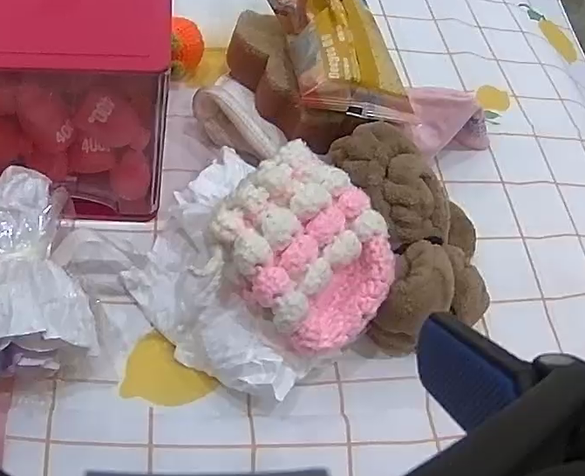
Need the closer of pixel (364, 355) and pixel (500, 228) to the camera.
pixel (364, 355)
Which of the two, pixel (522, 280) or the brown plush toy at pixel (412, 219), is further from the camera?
pixel (522, 280)
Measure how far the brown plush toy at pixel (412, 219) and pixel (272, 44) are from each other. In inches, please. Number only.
6.6
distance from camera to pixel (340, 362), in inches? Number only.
14.1
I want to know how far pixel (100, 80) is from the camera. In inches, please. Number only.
11.9
